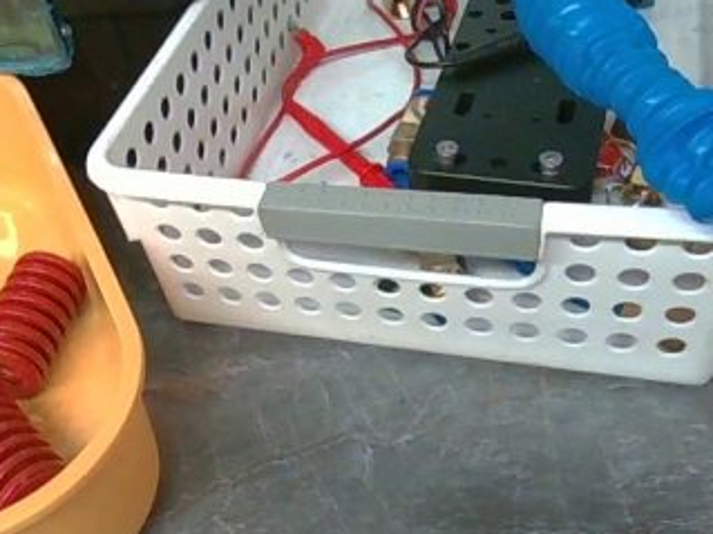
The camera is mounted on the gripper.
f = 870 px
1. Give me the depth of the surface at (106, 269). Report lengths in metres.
0.265
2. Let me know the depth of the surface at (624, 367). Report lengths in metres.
0.289
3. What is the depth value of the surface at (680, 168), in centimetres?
21.7
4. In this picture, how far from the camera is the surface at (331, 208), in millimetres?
247
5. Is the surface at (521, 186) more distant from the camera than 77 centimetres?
no
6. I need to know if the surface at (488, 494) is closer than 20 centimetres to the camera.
no
